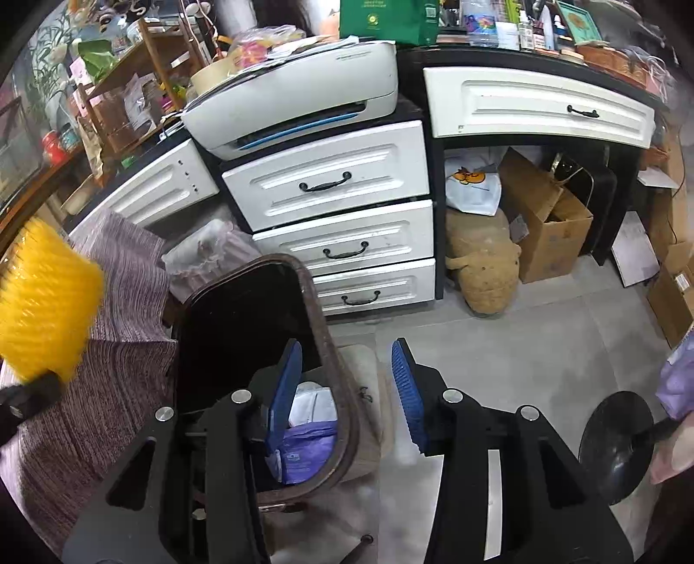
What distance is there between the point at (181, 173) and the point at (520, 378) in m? 1.024 m
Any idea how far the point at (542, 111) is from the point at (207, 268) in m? 0.897 m
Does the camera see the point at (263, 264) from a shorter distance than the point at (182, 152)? Yes
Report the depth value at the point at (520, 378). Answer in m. 0.616 m
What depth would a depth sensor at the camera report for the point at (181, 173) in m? 0.480 m
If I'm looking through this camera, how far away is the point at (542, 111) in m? 0.363 m
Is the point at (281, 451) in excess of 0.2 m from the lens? Yes
